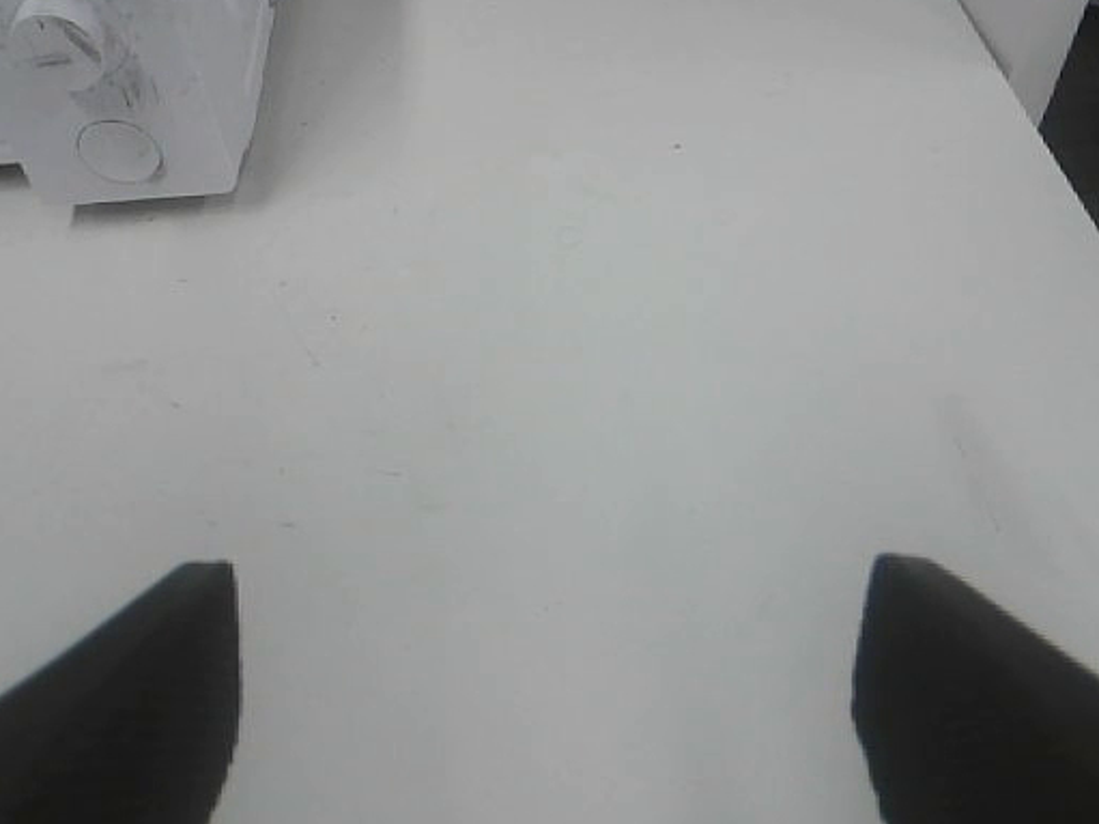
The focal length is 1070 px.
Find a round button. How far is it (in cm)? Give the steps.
Position in the image: (121, 151)
Edges: (80, 152), (160, 152)
Apparent span = 160 − 80 = 80 px
True span ≈ 3.5 cm
Distance from the camera = focal length × true span / apparent span = 1070 × 3.5 / 80 = 46.8 cm
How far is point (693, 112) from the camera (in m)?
0.57
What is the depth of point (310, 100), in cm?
59.0
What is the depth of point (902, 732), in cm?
10.9
